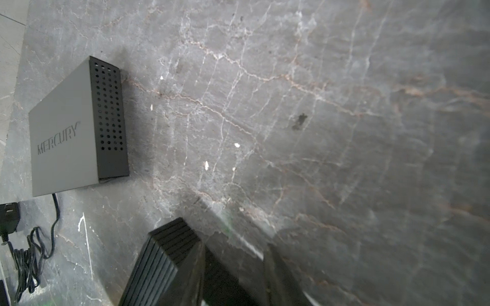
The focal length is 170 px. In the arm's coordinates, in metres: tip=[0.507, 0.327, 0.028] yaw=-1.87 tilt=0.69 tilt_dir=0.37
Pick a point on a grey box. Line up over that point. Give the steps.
Grey box: at (79, 152)
Going straight down, the gripper lands at: (242, 241)
Offset right in the image ~ -0.148 m
Offset up in the image ~ 0.055 m
Image right, in the arm's axes = (cos(yaw), sin(yaw)) = (cos(-1.87), sin(-1.87)) = (-0.295, -0.956)
Image up, in the arm's axes = (-sin(yaw), cos(yaw)) = (0.956, -0.295)
Move = offset right * image right + offset up * image up = -0.148 * (-0.295, -0.956) + 0.055 * (0.956, -0.295) = (0.096, 0.125) m
Target = tip + move = (0.507, 0.327) + (0.096, 0.125) = (0.603, 0.452) m
Distance to move = sqrt(0.096**2 + 0.125**2) = 0.158 m
Lined up already (within 0.02 m)? 0.158 >= 0.02, so no
